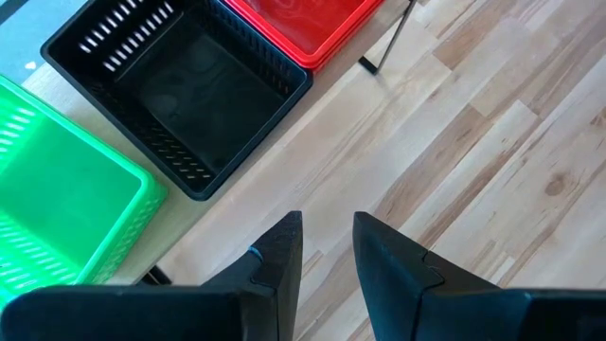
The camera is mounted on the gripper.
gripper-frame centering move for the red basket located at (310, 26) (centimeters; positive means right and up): [-0.7, 8.4]
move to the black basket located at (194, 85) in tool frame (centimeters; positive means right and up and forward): [-10.6, 3.6, 17.7]
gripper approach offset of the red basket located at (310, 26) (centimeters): 19.0
